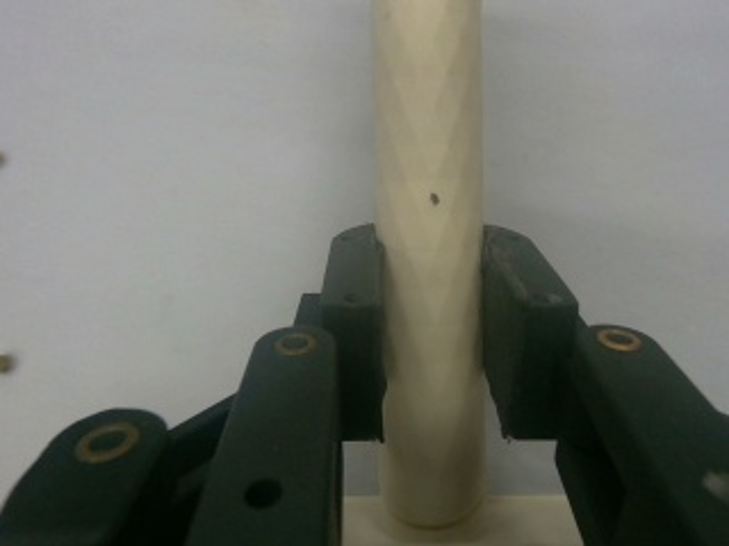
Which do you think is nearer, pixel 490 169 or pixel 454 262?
pixel 454 262

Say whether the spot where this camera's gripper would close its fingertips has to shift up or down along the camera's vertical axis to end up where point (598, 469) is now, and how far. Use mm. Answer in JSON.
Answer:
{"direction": "down", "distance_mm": 21}

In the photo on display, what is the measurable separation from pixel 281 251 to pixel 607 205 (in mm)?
81

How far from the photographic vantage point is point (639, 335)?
0.071 m

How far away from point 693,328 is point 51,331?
0.504 feet

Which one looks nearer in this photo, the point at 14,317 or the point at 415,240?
the point at 415,240

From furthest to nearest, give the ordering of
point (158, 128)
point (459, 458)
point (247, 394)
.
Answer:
1. point (158, 128)
2. point (459, 458)
3. point (247, 394)

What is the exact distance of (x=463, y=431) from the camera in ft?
0.286

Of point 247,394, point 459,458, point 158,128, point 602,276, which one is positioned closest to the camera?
point 247,394

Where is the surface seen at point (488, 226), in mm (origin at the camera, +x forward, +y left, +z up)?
(101, -26, 10)

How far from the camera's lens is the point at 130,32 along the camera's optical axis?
0.148m

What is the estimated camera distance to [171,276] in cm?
12.6

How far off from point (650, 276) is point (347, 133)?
0.273 ft

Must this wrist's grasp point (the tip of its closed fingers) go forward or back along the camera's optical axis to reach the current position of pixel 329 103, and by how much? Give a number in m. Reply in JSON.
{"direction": "forward", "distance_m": 0.022}

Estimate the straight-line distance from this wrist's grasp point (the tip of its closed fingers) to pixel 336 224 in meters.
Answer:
0.032

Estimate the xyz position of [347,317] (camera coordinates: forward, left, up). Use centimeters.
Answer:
(7.4, 0.2, -0.7)

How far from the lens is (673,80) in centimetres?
12.5

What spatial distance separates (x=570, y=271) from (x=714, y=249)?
3.5 cm

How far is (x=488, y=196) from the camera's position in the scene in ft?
0.401

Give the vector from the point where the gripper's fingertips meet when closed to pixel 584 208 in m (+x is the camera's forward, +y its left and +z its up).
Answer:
(0.007, -0.039, 0.022)

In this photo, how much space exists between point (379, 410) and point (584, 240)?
0.071m

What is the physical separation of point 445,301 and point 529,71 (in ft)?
0.255

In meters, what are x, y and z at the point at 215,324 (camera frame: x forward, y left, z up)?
(0.122, 0.036, -0.012)

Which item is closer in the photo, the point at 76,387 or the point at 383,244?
the point at 383,244

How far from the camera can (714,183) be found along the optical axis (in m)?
0.117

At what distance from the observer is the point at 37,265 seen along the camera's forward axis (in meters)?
0.131

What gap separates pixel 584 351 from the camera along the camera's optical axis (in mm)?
69
